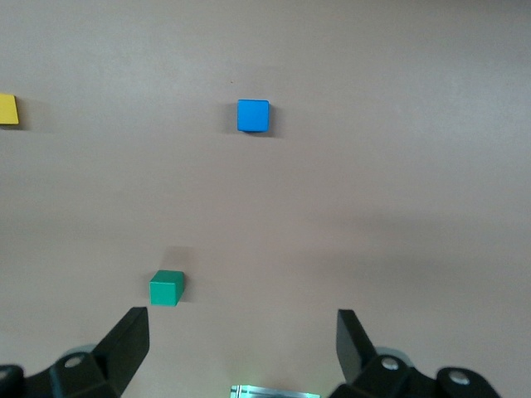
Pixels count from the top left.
need width of the blue block at [253, 115]
I need it in millimeters.
=> 54 mm
Calculate the distance from the blue block at [253, 115] to the yellow block at [7, 109]. I need it in millimeters.
=> 433 mm
Estimate how far from the lens the yellow block at [7, 109] is. I need it in millimeters.
=> 554 mm
Tell me the distance from the viewpoint to the blue block at [253, 115]. I need it in millimeters.
=> 520 mm
